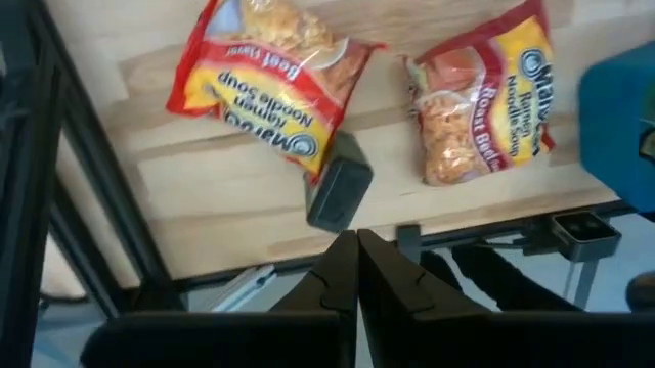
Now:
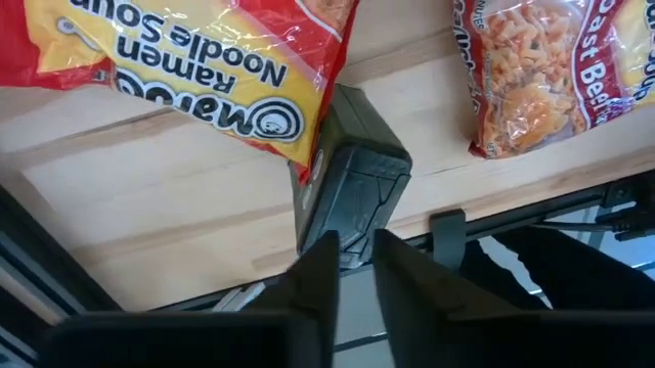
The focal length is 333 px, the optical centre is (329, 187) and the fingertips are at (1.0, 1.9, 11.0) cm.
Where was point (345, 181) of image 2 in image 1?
[334, 183]
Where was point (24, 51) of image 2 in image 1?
[179, 96]
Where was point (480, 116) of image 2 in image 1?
[423, 157]
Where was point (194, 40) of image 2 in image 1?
[270, 100]
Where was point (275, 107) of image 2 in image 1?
[304, 138]
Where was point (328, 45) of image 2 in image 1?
[335, 109]
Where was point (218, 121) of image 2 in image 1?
[272, 142]
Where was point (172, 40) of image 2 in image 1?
[260, 99]
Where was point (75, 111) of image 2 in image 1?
[182, 129]
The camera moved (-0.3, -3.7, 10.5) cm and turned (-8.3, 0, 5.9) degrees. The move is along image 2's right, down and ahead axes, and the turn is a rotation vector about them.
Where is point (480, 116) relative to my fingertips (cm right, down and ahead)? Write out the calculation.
In image 1: (423, 157)
Lens distortion: small
With the camera's turn undone = (423, 157) rotated by (8.3, 0, -5.9) degrees = (419, 98)
Shift in x = 419 - 480 = -61 px
Pixels from centre = 419 - 329 = 90 px
Depth = (focal length · move right - pixels from centre · move ahead) / shift = (333 · (-0.3) - 90 · 10.5) / (-61) = (-99.9 - 945) / (-61) = -1044.9 / (-61) = 17.1 cm
Right of the camera = (x - centre x) · depth / focal length = (480 - 329) · 17.1 / 333 = 7.8 cm
Down from the camera = (y - centre y) · depth / focal length = (116 - 187) · 17.1 / 333 = -3.6 cm
From the fingertips = (right, down, depth) - fingertips = (7.8, -3.6, 17.1) - (1.0, 1.9, 11.0) = (6.8, -5.5, 6.1) cm
Between the fingers? no
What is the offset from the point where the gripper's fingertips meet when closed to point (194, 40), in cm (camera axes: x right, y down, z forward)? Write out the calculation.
In image 1: (270, 100)
Lens distortion: small
With the camera's turn undone = (270, 100) rotated by (8.3, 0, -5.9) degrees = (255, 53)
Shift in x = 255 - 194 = 61 px
Pixels from centre = 255 - 329 = -74 px
Depth = (focal length · move right - pixels from centre · move ahead) / shift = (333 · (-0.3) - (-74) · 10.5) / 61 = (-99.9 - (-777)) / 61 = 677.1 / 61 = 11.1 cm
Right of the camera = (x - centre x) · depth / focal length = (194 - 329) · 11.1 / 333 = -4.5 cm
Down from the camera = (y - centre y) · depth / focal length = (40 - 187) · 11.1 / 333 = -4.9 cm
From the fingertips = (right, down, depth) - fingertips = (-4.5, -4.9, 11.1) - (1.0, 1.9, 11.0) = (-5.5, -6.8, 0.1) cm
Between the fingers? no
